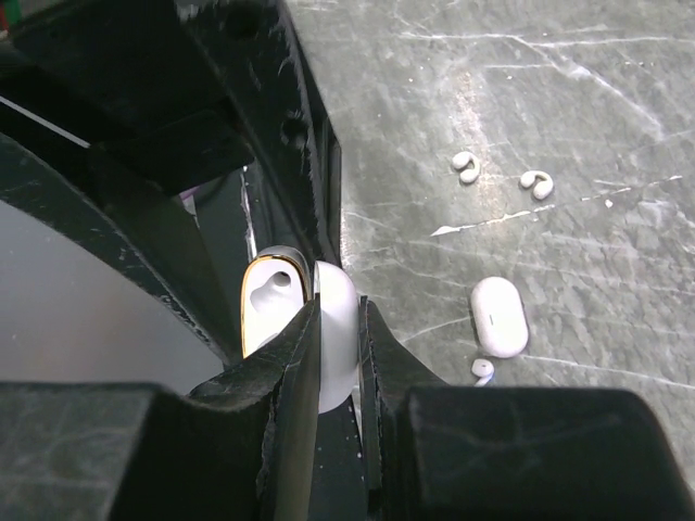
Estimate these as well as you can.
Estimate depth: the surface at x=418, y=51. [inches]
About 16.0 inches
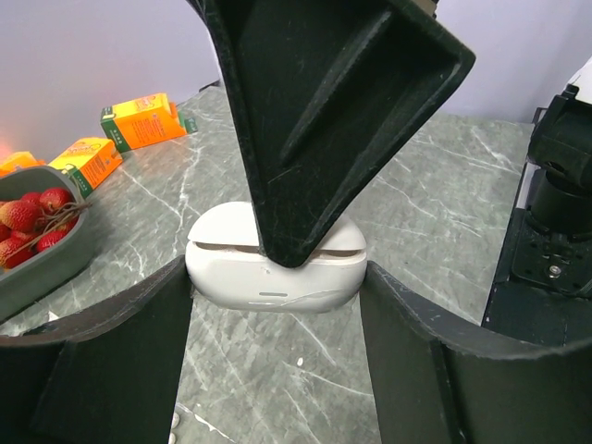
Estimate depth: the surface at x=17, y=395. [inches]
About 2.2 inches
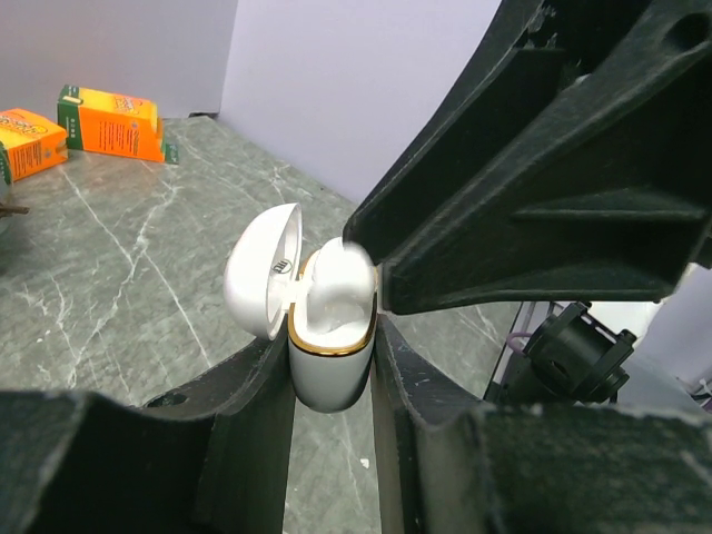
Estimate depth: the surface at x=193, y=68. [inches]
About 32.1 inches
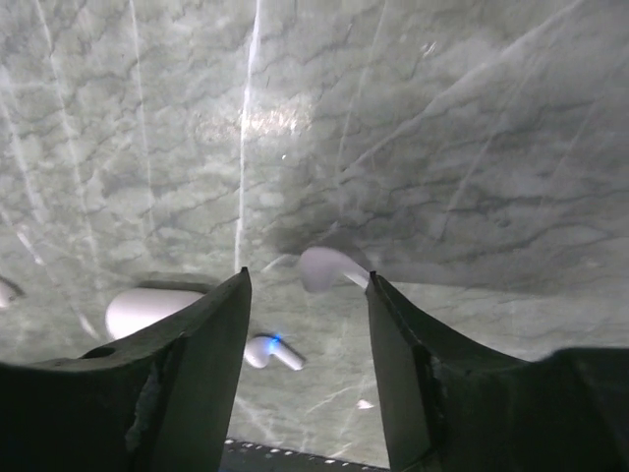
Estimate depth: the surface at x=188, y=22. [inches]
About 4.6 inches
